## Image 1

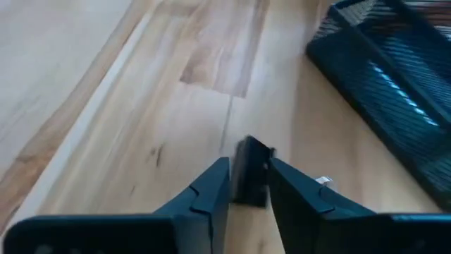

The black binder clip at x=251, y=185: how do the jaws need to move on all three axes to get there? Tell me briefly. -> Approximately 0.1 cm right, 1.1 cm down and 0.0 cm forward.
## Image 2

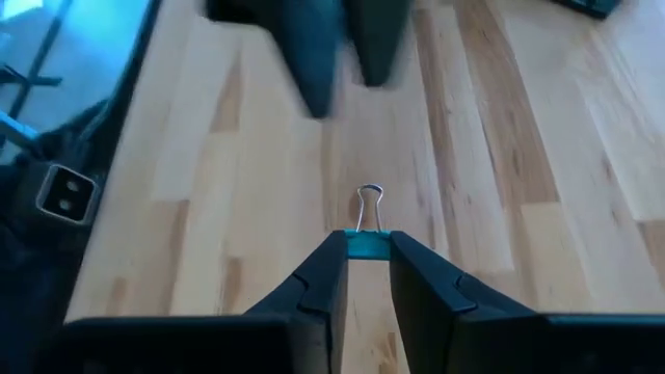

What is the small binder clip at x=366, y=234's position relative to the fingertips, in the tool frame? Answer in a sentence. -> That's 0.2 cm left, 0.4 cm up and 0.0 cm back.
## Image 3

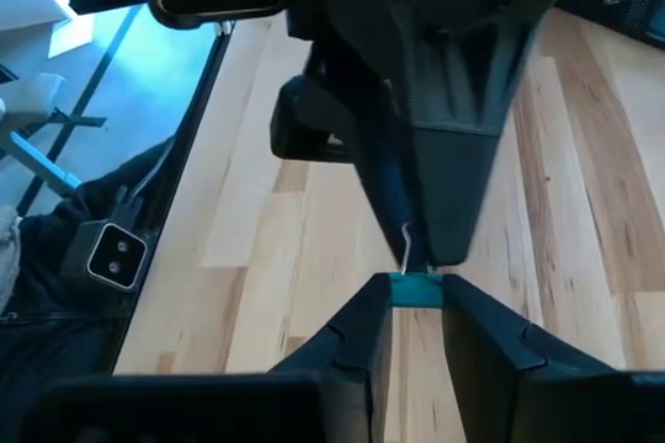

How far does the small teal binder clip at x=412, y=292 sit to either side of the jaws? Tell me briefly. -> From here, 0.2 cm left.
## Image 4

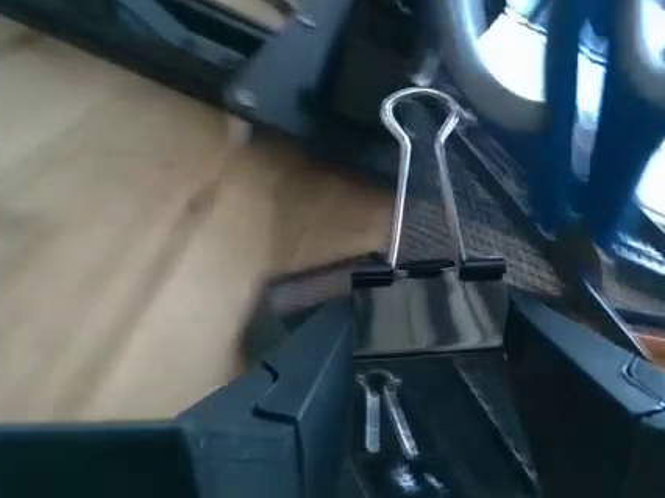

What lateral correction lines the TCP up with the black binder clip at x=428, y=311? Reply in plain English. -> 0.2 cm left to line up with the black binder clip at x=428, y=311.
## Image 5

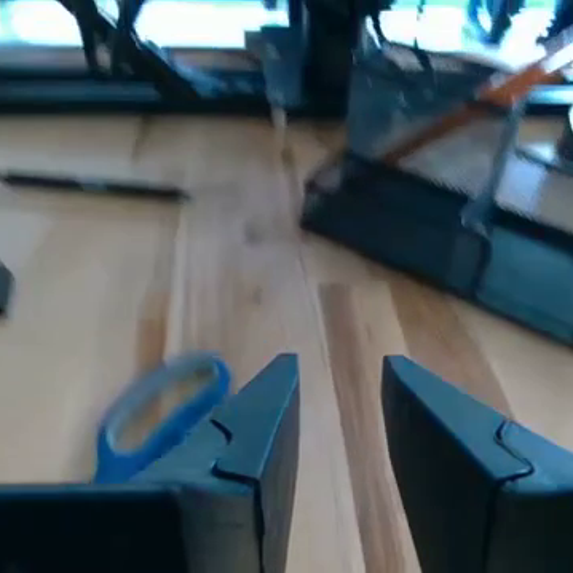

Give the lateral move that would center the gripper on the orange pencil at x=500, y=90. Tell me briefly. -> Roughly 10.0 cm right for the orange pencil at x=500, y=90.
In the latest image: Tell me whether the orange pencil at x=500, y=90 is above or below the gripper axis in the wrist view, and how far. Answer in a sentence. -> Jog 5.7 cm up.
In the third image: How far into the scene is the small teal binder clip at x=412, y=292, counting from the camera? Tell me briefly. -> Looks like 10.4 cm.
